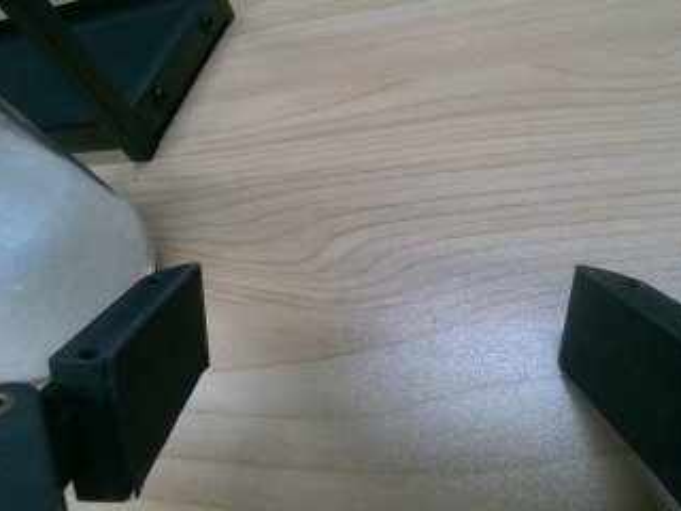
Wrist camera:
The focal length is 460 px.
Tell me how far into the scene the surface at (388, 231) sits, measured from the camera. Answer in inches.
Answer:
6.2
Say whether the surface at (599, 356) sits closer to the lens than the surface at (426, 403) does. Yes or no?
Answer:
yes
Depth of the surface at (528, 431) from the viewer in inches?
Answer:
4.5
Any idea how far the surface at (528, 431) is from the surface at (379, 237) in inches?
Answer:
2.9
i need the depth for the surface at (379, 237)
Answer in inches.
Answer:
6.2
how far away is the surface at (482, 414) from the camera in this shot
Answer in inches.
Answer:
4.7
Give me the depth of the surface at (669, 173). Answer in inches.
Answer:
5.6
